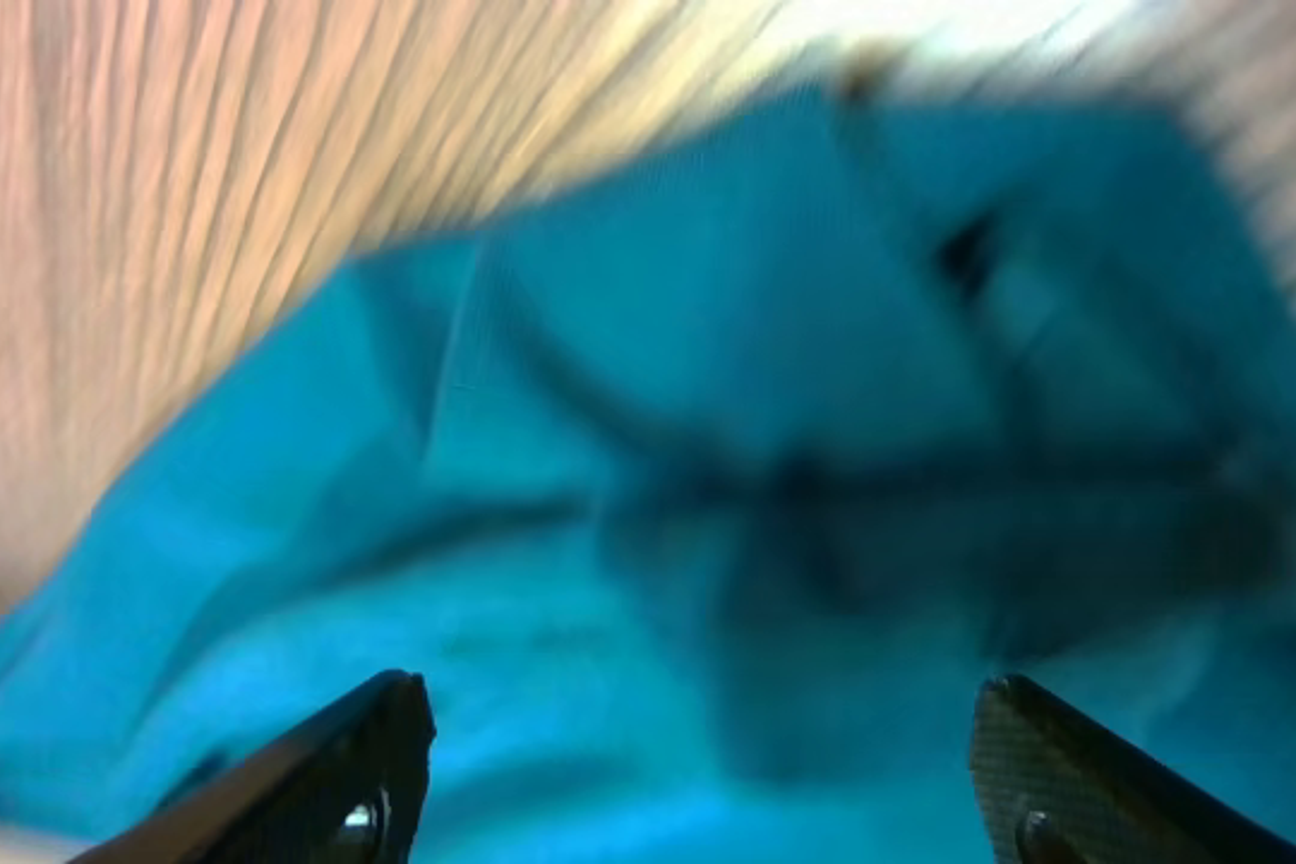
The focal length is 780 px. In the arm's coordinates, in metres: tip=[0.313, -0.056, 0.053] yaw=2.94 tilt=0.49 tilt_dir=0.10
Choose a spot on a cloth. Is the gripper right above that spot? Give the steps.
Cloth: pixel (836, 423)
Going straight down, the gripper lands at: (841, 478)
Gap right in the image ~ -0.002 m
Gap up in the image ~ 0.010 m
Image right, in the arm's axes = (cos(yaw), sin(yaw)) = (cos(2.94), sin(2.94)) = (-0.980, 0.200)
Image up, in the arm's axes = (-sin(yaw), cos(yaw)) = (-0.200, -0.980)
Move = gap right * image right + gap up * image up = -0.002 * (-0.980, 0.200) + 0.010 * (-0.200, -0.980) = (0.000, -0.010) m
Goal = tip + move = (0.313, -0.056) + (0.000, -0.010) = (0.313, -0.066) m
Length of the move = sqrt(0.000**2 + (-0.010)**2) = 0.010 m
Lined up (within 0.02 m)? 0.010 < 0.02, so yes
